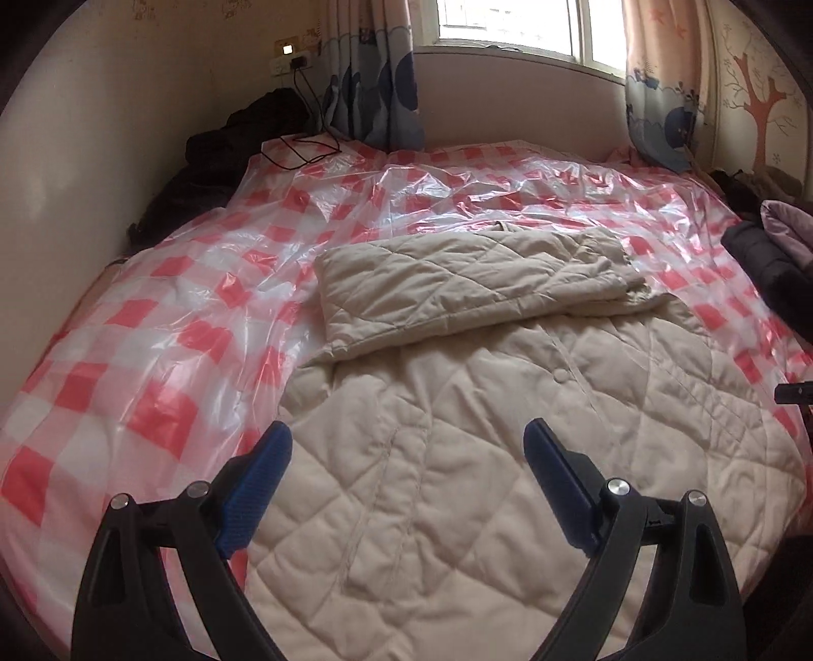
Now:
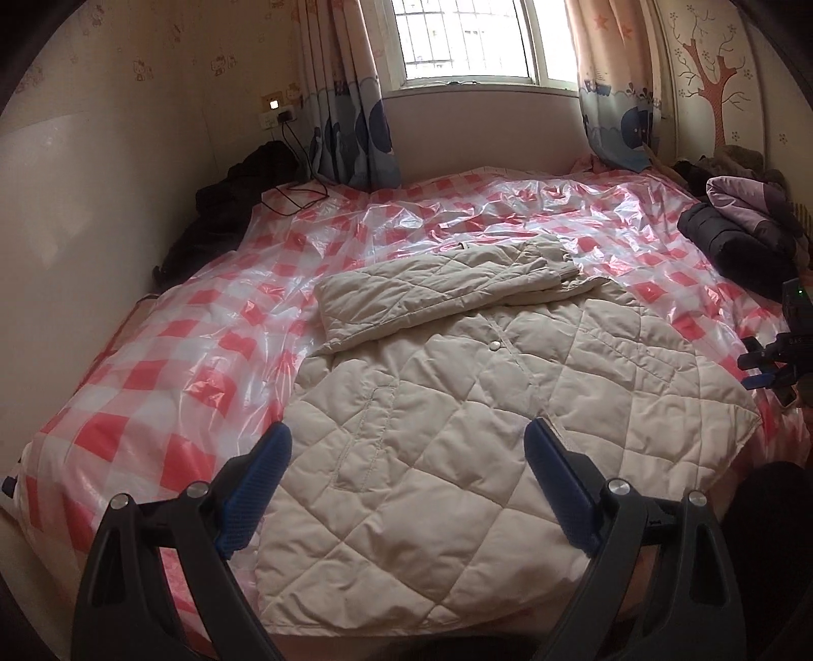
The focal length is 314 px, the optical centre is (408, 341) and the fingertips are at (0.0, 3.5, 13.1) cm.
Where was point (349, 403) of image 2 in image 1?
[359, 453]
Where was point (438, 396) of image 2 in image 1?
[492, 455]
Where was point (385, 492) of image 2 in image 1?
[416, 606]
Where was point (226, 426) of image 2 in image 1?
[183, 470]
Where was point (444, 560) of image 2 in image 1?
out of view
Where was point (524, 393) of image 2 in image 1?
[607, 459]
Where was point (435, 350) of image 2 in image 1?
[484, 376]
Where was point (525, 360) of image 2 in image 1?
[600, 403]
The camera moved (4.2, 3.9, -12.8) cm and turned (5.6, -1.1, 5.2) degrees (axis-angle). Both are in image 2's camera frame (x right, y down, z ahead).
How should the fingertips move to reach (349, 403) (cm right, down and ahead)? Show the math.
Match in image 1: (359, 453)
Lens distortion: small
Corrected for the turn = (359, 453) rotated by (-5.6, 1.1, -5.2) degrees = (375, 493)
Disparity in y = 493 - 403 = 90 px
Pixels from centre = 493 - 341 = 152 px
Depth = (focal length × move down - pixels from centre × move ahead) / disparity = (314 × 3.9 - 152 × (-12.8)) / 90 = (1224.6 - (-1945.6)) / 90 = 3170.2 / 90 = 35.2 cm
Right of the camera ≈ -6.8 cm
Down from the camera ≈ 7.2 cm
From the fingertips = (right, down, depth) - fingertips = (-6.8, 7.2, 35.2) - (0.0, 3.5, 13.1) = (-6.8, 3.7, 22.1) cm
Is that point where the fingertips would close? no
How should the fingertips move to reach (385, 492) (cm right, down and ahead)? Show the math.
Match in image 1: (416, 606)
Lens distortion: too large to triangulate
Estimated depth ≈ 24.4 cm
Right of the camera ≈ -1.9 cm
Down from the camera ≈ 12.9 cm
From the fingertips = (right, down, depth) - fingertips = (-1.9, 12.9, 24.4) - (0.0, 3.5, 13.1) = (-1.9, 9.4, 11.3) cm
Is that point where the fingertips would close? no
